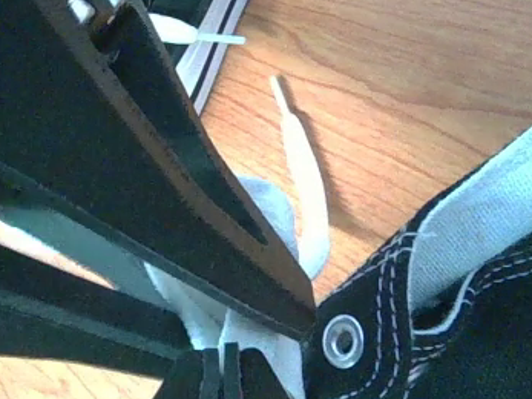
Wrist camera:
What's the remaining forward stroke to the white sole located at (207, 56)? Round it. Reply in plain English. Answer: The fingertips would come level with the white sole located at (207, 56) after a forward move of 16 centimeters.
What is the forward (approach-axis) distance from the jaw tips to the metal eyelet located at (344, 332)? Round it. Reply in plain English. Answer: To be level with the metal eyelet located at (344, 332), the gripper must still advance 2 centimeters.
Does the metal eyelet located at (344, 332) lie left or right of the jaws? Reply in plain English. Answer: Horizontally, the metal eyelet located at (344, 332) is offset from the gripper to the right.
